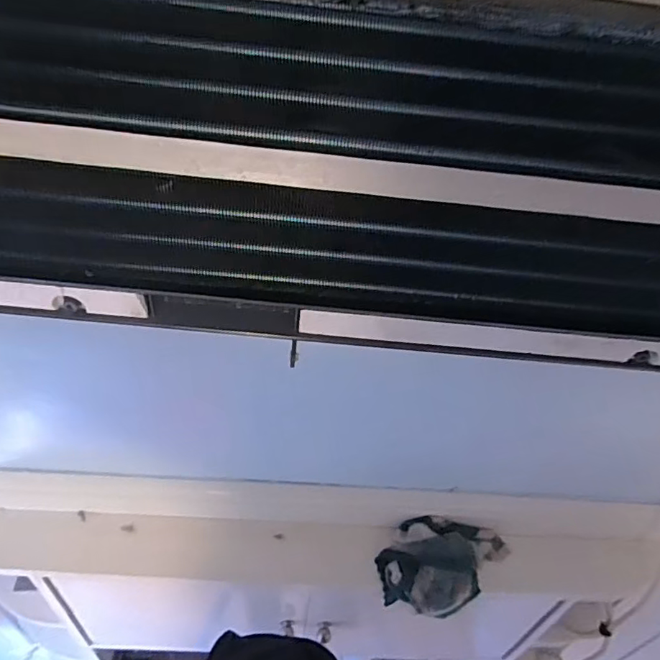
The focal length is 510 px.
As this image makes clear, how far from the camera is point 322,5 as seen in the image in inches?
9.69

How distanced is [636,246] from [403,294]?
122mm

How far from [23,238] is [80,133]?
6.8 centimetres

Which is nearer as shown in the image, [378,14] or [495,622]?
[378,14]

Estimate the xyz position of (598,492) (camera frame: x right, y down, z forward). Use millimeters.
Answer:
(426, 258, 816)

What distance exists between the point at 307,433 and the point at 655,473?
59.7cm

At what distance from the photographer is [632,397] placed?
0.731 m

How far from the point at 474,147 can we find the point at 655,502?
2.420ft

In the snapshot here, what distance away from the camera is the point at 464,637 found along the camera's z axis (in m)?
1.148

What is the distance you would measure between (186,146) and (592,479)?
2.708 ft

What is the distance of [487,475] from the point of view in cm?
94.0

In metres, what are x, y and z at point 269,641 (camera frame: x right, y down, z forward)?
(-0.061, 0.315, 0.519)

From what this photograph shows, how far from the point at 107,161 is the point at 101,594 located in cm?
103.1

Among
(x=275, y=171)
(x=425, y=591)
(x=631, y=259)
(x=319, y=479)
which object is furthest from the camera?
(x=319, y=479)

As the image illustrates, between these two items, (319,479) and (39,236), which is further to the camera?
(319,479)

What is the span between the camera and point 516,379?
0.874m

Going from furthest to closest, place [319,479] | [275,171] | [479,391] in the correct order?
[319,479] > [479,391] > [275,171]

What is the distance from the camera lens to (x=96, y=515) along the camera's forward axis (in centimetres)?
74.5

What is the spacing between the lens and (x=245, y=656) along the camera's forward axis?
0.509m

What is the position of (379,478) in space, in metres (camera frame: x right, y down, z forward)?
(0.099, 0.299, 1.036)

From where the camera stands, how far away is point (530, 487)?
2.956 ft

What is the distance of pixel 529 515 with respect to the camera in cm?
92.9

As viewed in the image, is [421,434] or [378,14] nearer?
[378,14]
